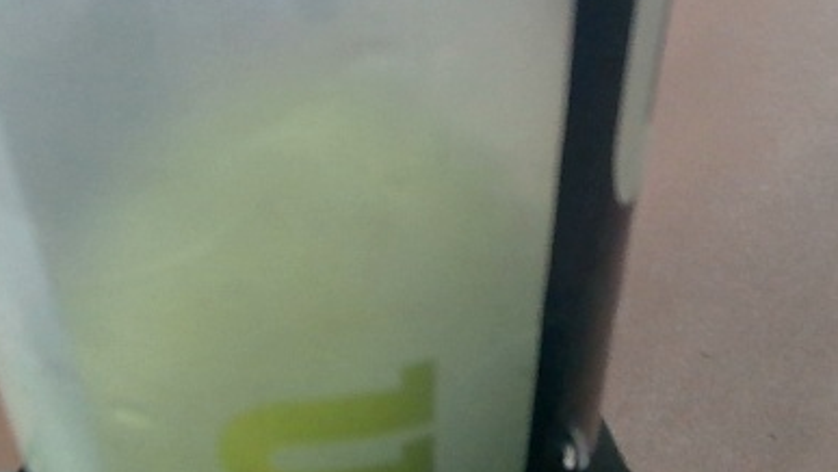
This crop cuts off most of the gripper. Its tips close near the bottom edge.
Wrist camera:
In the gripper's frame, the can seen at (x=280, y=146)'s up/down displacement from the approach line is 7 centimeters up.
